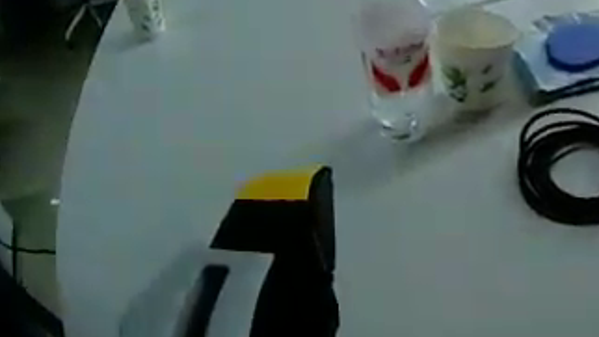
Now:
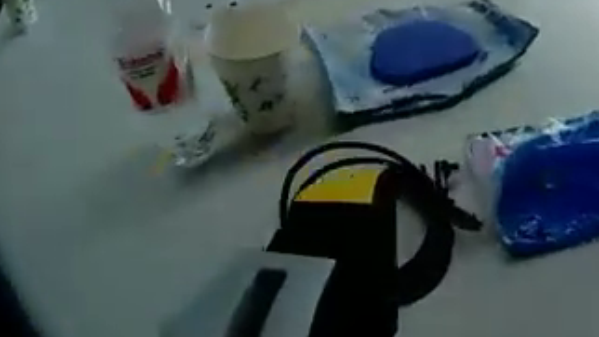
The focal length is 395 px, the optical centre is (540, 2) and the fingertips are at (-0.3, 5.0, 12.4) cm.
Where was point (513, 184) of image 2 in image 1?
out of view
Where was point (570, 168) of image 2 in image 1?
out of view
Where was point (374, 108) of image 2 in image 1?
[566, 87]
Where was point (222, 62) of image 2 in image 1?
[459, 50]
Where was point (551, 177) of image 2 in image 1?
out of view
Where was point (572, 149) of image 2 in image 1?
out of view
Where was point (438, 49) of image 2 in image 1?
out of view
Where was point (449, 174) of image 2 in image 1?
out of view
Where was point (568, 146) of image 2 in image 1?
out of view
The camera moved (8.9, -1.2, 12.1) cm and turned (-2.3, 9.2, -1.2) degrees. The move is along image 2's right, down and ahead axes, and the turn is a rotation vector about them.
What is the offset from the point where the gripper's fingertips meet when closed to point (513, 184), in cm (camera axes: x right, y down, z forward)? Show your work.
Match in image 1: out of view, so can't triangulate
Depth by eye ≈ 23.8 cm
Right of the camera ≈ -1.8 cm
Down from the camera ≈ 11.9 cm
From the fingertips = (right, down, depth) − fingertips = (-1.8, 11.9, 23.8) − (-0.3, 5.0, 12.4) = (-1.5, 6.9, 11.4) cm
Between the fingers? no
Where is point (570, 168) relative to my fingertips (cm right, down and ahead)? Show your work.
Match in image 1: out of view, so can't triangulate
Depth by eye ≈ 26.6 cm
Right of the camera ≈ 2.1 cm
Down from the camera ≈ 11.9 cm
From the fingertips = (right, down, depth) − fingertips = (2.1, 11.9, 26.6) − (-0.3, 5.0, 12.4) = (2.4, 6.9, 14.2) cm
Between the fingers? no
